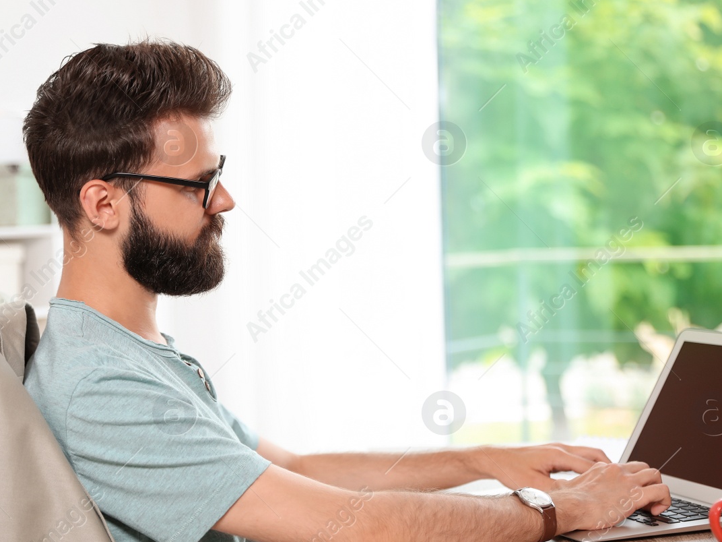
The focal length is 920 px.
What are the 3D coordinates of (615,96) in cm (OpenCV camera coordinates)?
(90, -62, 331)

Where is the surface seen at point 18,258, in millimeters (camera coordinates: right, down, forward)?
(-941, -34, 2475)

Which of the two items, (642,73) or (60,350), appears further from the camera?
(642,73)

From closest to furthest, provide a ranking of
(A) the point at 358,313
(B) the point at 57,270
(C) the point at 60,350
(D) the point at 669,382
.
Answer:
(C) the point at 60,350, (D) the point at 669,382, (B) the point at 57,270, (A) the point at 358,313

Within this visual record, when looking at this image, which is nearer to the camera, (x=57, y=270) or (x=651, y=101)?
(x=57, y=270)

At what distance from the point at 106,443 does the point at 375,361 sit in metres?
2.16

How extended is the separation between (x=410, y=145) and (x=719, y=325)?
1.24m

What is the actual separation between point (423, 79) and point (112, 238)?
6.96ft

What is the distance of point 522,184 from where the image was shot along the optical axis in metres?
3.43

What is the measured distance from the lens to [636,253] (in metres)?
3.32

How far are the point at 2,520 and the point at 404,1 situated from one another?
2548mm

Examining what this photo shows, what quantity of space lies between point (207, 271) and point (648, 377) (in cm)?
241

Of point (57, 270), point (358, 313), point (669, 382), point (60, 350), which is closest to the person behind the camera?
point (60, 350)

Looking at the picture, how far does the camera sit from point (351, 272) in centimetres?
316

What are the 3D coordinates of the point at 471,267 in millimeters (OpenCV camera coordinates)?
(417, -14, 3498)

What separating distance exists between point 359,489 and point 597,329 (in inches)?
82.7

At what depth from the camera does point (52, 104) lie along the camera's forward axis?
1.30 metres

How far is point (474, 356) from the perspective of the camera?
3511 mm

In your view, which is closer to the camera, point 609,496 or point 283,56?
point 609,496

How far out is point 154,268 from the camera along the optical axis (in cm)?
127

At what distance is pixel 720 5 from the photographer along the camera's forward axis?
3.15 metres

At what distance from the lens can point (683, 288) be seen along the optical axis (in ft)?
10.8

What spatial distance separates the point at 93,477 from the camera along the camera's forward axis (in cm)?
108
